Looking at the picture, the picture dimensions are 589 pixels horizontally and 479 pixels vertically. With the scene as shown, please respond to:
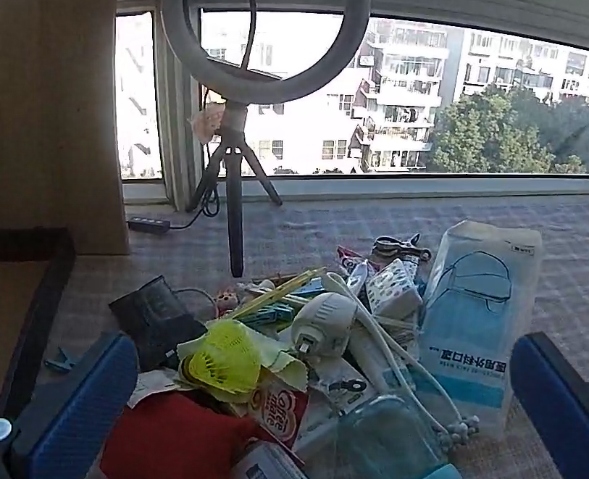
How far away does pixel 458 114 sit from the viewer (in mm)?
735

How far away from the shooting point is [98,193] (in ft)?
1.87

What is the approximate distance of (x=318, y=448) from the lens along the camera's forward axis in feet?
1.22

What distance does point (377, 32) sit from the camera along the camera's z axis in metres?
0.64

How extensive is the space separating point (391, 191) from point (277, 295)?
0.37m

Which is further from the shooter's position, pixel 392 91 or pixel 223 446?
pixel 392 91

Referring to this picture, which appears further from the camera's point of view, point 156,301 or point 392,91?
point 392,91

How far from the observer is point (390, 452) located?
332 millimetres

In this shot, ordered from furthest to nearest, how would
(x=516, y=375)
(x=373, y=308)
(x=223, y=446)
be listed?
(x=373, y=308)
(x=223, y=446)
(x=516, y=375)

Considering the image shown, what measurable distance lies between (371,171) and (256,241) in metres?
0.26

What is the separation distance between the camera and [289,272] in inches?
23.66

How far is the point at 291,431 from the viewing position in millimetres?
347

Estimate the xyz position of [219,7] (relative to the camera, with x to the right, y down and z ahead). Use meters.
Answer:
(-0.110, -0.321, 0.558)

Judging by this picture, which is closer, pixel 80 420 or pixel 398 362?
pixel 80 420

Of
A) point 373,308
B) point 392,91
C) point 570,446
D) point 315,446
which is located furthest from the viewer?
point 392,91

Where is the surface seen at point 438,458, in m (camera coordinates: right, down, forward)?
(0.114, 0.182, 0.321)

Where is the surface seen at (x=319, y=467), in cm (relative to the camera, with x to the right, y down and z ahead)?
(2.0, 21.0, 37.1)

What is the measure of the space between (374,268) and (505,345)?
224mm

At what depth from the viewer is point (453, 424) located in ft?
1.27

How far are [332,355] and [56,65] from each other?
491mm

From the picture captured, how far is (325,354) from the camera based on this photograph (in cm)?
41.9

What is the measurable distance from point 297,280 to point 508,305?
0.23 metres

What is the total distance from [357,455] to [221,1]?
557 millimetres
